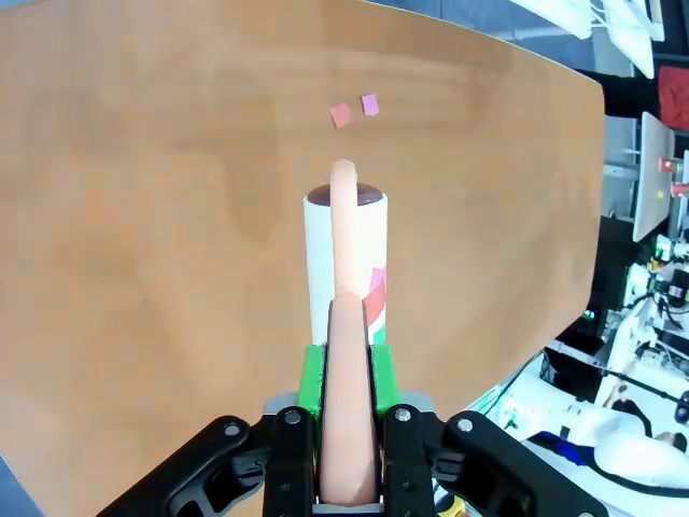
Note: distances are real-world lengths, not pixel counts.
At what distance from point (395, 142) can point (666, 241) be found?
2.52 meters

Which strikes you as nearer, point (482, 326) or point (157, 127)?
point (157, 127)

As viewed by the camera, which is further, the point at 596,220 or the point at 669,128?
the point at 669,128

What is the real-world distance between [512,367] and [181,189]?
0.68m

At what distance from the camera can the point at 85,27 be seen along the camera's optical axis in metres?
0.20

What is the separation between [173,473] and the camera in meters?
0.08

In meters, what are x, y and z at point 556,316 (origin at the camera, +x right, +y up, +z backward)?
(0.474, -0.115, -0.781)

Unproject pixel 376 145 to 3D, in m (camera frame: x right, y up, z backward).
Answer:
(0.033, 0.121, -0.387)

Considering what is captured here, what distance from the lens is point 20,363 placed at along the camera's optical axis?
0.23 m

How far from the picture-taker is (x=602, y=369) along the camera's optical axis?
1604mm

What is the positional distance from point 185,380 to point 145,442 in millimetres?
78

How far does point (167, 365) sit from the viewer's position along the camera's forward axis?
1.020 feet

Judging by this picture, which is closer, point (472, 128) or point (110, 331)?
point (110, 331)

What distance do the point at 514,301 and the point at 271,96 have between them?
1.723 ft

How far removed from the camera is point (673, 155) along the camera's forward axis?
72.16 inches

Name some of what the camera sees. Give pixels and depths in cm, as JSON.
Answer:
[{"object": "white lint roller", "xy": [345, 253], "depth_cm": 16.3}]

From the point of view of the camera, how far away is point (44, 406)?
247mm

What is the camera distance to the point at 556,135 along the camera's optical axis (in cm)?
61.3
